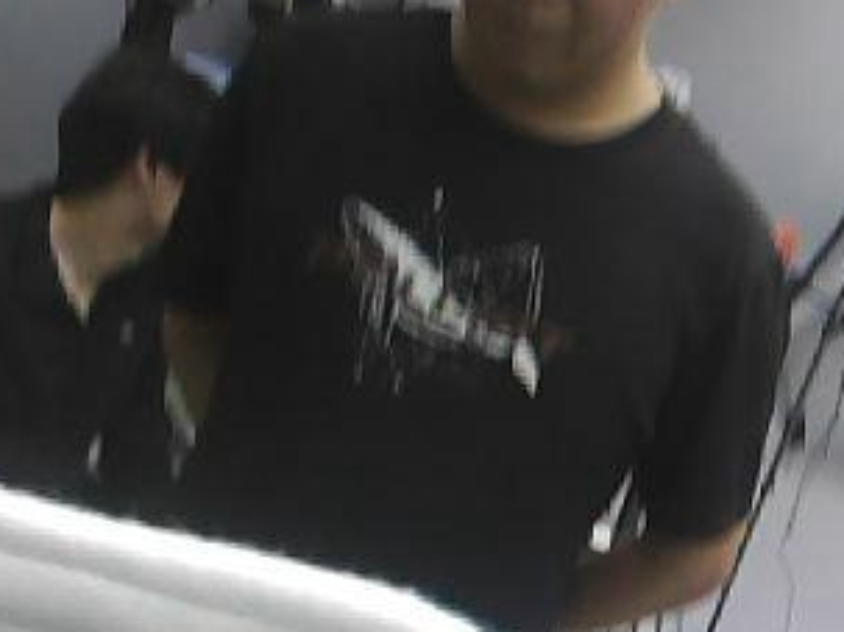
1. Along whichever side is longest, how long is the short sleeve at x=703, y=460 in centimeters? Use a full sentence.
At its longest, the short sleeve at x=703, y=460 measures roughly 22.1 centimetres.
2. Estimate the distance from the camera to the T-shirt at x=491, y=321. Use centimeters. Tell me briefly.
The T-shirt at x=491, y=321 sits 89.2 centimetres from the camera.
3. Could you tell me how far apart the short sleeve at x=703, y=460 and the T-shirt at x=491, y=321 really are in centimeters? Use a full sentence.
The distance from the short sleeve at x=703, y=460 to the T-shirt at x=491, y=321 is 18.7 centimetres.
